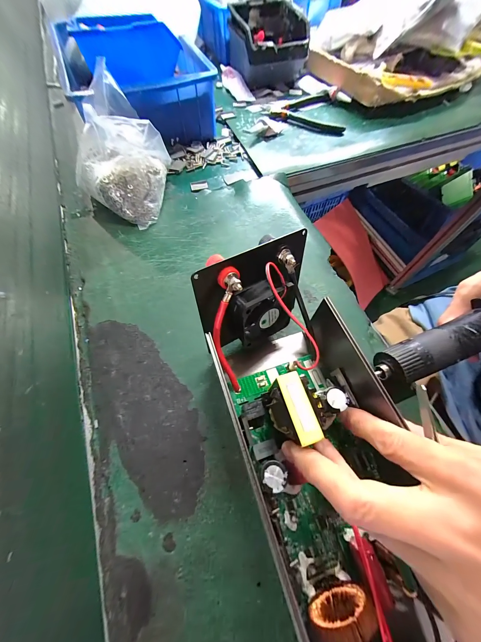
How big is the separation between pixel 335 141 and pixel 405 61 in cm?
23.5

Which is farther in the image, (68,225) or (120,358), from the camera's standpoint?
(68,225)

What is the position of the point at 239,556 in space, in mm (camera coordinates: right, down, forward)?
(-1, 160, 161)

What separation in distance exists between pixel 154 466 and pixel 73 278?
0.215 metres

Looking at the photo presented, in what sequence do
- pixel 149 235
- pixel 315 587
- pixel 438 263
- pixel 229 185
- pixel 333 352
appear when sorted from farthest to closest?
pixel 438 263
pixel 229 185
pixel 149 235
pixel 333 352
pixel 315 587

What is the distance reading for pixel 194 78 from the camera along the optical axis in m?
0.317

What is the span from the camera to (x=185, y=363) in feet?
0.730

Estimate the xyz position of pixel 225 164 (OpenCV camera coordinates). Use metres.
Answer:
(-0.023, -0.241, 0.365)

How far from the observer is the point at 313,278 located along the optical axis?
0.270m

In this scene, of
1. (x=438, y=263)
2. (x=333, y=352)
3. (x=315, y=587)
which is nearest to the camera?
(x=315, y=587)

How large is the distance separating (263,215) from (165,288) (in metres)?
0.161

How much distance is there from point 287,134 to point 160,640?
57.7 centimetres

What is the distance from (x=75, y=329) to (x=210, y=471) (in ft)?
0.619

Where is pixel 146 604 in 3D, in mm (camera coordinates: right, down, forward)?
(-59, 178, 149)

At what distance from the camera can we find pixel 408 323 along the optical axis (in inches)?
13.86

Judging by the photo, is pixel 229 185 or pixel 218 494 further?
pixel 229 185

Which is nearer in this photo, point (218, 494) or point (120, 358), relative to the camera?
point (218, 494)

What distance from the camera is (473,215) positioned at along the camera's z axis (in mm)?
712

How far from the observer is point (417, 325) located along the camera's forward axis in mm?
347

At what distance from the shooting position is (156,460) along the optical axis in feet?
0.612

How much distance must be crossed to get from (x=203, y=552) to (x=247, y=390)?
0.365ft

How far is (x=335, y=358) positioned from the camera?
8.60 inches

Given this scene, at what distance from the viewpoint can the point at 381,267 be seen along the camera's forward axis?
3.602 ft
